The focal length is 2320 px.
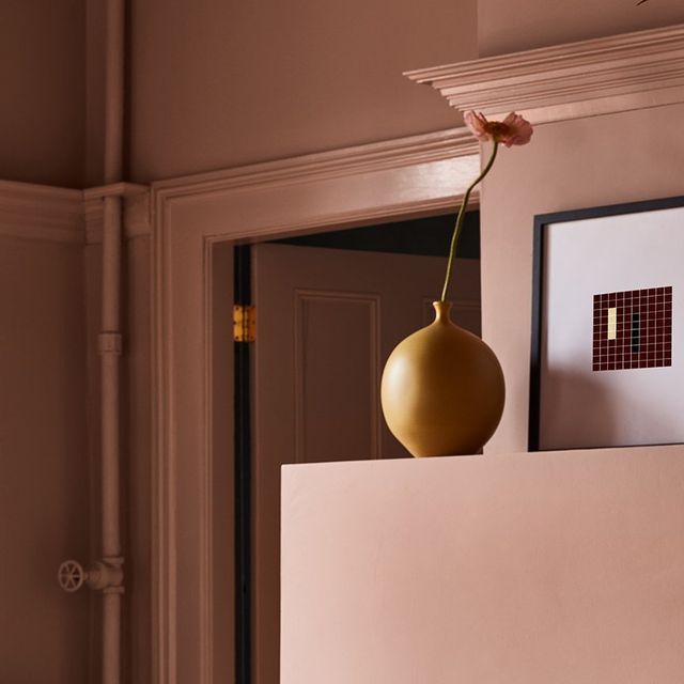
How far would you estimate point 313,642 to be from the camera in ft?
12.9

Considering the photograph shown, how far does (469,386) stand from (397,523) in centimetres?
26

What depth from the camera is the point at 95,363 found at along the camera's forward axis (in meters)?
6.30

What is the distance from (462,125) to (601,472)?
2053 millimetres

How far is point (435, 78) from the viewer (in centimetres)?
420

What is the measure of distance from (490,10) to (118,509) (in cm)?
226

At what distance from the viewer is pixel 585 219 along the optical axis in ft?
13.2

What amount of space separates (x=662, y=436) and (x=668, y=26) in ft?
2.29

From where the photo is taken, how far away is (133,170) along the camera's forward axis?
6304 mm

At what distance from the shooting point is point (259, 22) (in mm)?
5986

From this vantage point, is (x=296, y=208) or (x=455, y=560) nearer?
(x=455, y=560)

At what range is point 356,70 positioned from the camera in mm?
5708

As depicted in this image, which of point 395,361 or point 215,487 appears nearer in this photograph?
point 395,361

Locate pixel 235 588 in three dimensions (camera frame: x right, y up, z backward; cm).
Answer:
(-28, -64, -606)

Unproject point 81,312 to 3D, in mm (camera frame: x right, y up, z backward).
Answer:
(-712, 80, -6354)

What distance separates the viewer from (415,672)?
3.76m

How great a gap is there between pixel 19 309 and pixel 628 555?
3.01 meters

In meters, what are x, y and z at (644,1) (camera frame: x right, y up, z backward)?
(0.52, 0.58, -3.99)

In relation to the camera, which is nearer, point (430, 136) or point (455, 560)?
point (455, 560)

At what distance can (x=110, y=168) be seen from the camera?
20.3ft

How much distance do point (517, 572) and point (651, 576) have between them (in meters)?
0.27
